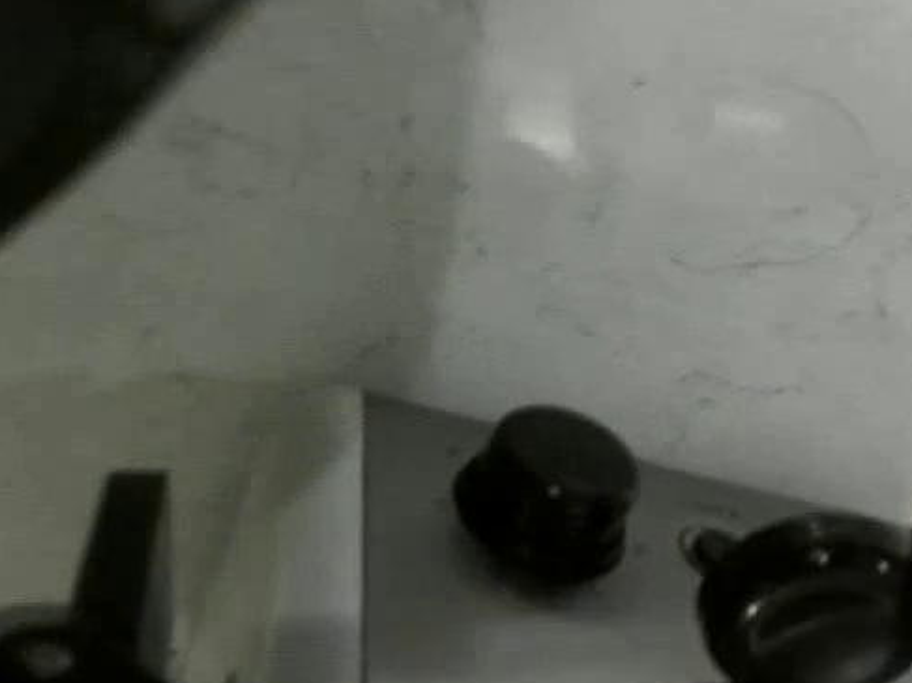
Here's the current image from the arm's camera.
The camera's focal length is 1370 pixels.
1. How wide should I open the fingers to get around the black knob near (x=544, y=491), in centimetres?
2.7
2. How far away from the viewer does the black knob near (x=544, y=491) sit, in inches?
8.3
